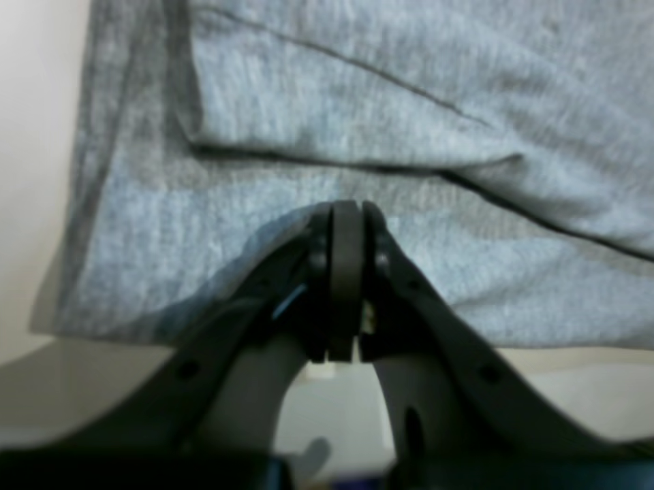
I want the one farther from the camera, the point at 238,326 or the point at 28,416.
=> The point at 28,416
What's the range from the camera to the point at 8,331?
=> Around 103 mm
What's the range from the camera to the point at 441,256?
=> Around 148 mm
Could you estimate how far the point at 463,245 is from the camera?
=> Around 153 mm
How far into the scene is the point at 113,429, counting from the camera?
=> Around 53 mm
